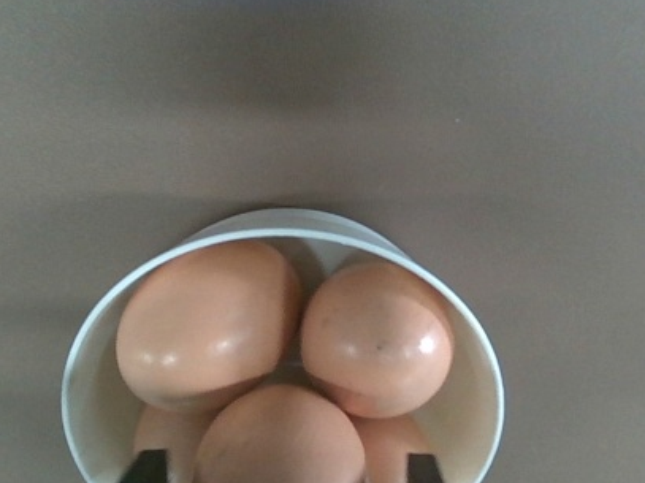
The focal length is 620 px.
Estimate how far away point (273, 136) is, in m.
0.179
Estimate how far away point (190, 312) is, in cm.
15.0
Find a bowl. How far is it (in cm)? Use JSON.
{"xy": [460, 420], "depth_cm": 18.2}
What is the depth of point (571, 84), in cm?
17.6
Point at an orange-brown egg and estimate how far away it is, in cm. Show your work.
Position in the image: (376, 333)
Edges: (301, 339), (452, 339)
Apparent size = 452 - 301 = 151 px
Real size ≈ 3.9 cm
Depth = focal length · real size / apparent size = 620 · 3.9 / 151 = 16.0 cm
